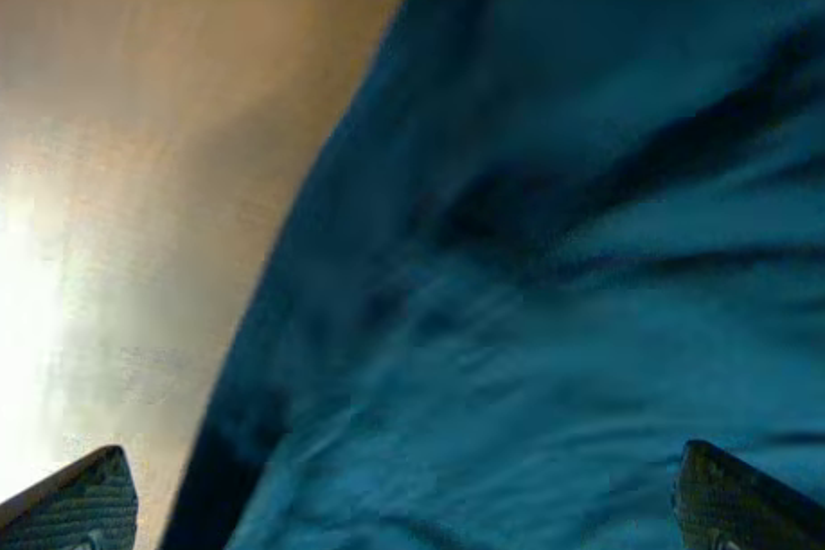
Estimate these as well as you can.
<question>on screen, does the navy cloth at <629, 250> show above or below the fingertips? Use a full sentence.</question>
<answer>In the frame, the navy cloth at <629, 250> is above the fingertips.</answer>
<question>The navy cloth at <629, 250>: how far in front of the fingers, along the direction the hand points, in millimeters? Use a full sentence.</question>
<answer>The navy cloth at <629, 250> lies ahead of the gripper tips, along the gripper axis, by 72 mm.</answer>
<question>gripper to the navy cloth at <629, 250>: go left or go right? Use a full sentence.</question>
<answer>In this image, the navy cloth at <629, 250> sits on the gripper's right.</answer>
